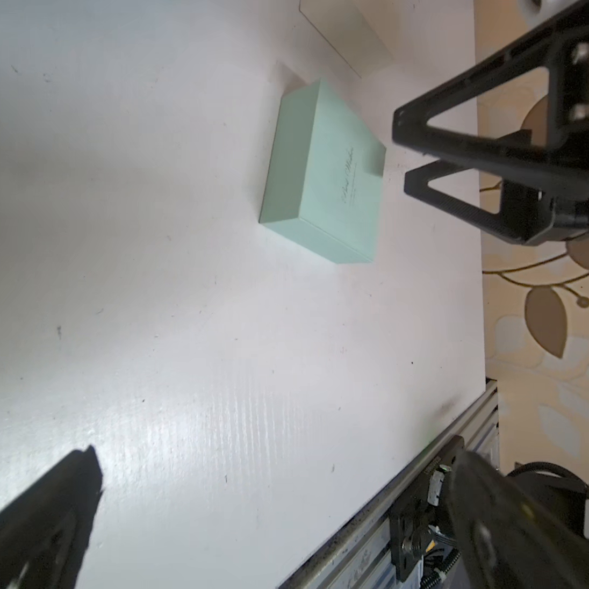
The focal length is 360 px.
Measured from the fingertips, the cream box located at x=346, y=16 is 29.5cm away.
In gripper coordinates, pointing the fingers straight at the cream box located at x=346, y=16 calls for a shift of 5.5cm to the right and 12.2cm up.
